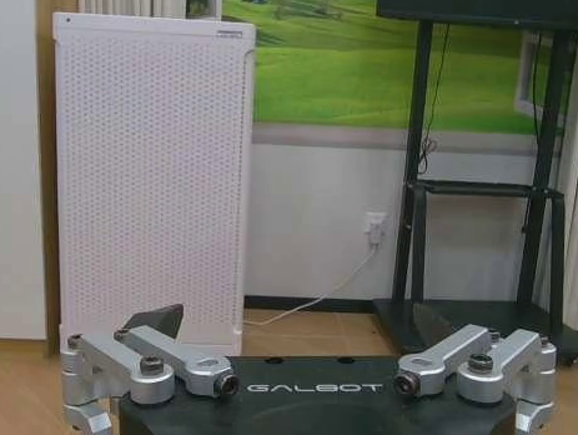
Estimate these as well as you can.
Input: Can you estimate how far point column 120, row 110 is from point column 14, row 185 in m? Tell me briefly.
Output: Close to 0.41 m.
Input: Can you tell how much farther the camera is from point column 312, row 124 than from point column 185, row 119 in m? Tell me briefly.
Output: Close to 0.54 m.
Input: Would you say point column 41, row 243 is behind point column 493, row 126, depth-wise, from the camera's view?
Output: no
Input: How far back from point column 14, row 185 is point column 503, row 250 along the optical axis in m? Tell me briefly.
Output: 0.65 m farther.
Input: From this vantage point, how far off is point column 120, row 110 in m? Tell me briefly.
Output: Maybe 1.38 m.
